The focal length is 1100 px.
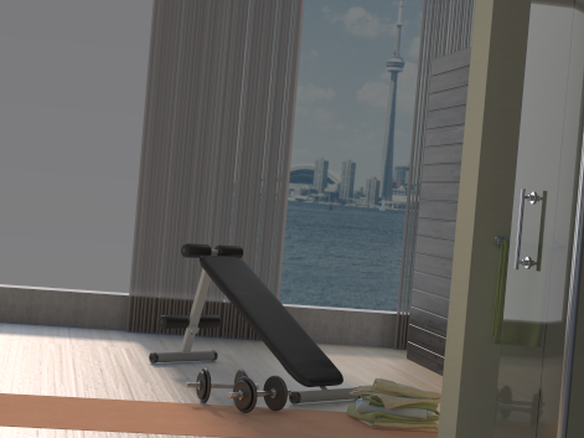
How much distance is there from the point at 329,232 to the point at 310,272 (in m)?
1.54

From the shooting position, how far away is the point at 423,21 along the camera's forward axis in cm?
837

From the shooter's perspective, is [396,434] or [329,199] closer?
[396,434]

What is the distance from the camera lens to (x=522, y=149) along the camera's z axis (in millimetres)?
4251

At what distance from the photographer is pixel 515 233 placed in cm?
426

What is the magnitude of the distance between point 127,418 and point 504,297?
1761 millimetres

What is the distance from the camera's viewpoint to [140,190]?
26.1 ft

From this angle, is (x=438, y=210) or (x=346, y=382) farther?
(x=438, y=210)

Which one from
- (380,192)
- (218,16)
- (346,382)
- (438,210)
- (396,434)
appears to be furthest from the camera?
(380,192)

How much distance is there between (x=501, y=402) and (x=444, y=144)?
3499 millimetres

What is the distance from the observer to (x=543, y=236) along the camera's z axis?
4.02 metres

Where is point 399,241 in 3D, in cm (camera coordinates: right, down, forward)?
(364, 76, 3766)

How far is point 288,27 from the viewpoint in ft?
26.8

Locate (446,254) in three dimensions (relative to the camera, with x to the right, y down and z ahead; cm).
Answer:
(102, 24, 733)

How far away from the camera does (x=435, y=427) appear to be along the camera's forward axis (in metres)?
5.33

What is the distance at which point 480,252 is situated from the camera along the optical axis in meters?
4.60

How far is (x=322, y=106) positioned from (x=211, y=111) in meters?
30.7

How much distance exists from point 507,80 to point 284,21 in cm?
376

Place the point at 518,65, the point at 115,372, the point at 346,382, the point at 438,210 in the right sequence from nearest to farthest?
1. the point at 518,65
2. the point at 115,372
3. the point at 346,382
4. the point at 438,210

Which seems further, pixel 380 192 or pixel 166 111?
pixel 380 192

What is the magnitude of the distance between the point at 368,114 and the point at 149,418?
33.5 m

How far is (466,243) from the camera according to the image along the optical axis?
4.65 metres

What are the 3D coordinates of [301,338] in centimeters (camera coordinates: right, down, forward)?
(5, 67, 618)
